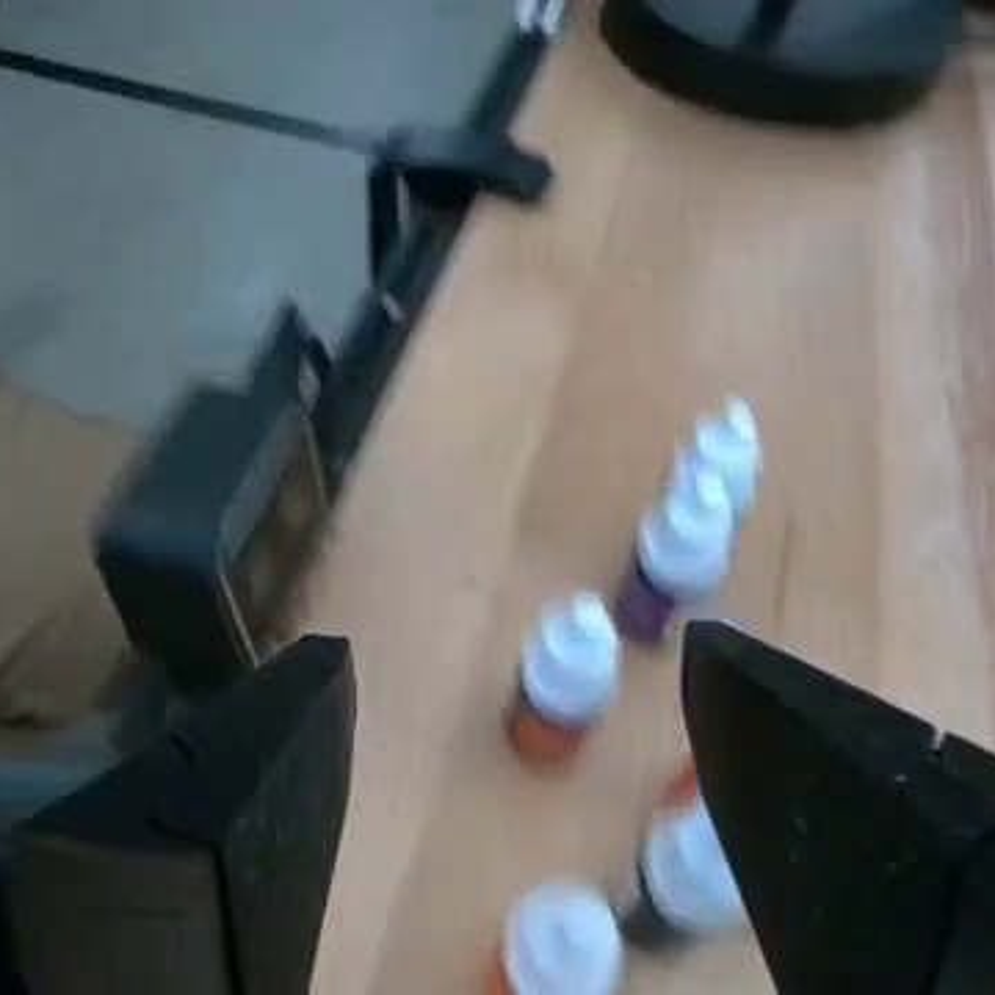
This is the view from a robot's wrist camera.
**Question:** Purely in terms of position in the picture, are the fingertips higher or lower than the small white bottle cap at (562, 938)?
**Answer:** higher

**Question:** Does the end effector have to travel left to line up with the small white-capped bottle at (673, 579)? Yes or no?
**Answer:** no

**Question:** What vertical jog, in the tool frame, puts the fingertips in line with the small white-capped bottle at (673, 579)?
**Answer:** down: 1.0 inches

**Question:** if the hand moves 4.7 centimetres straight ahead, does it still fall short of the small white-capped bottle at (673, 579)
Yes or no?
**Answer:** yes

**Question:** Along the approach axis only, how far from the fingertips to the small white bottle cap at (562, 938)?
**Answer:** approx. 0.2 inches

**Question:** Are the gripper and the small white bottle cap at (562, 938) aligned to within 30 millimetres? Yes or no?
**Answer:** no

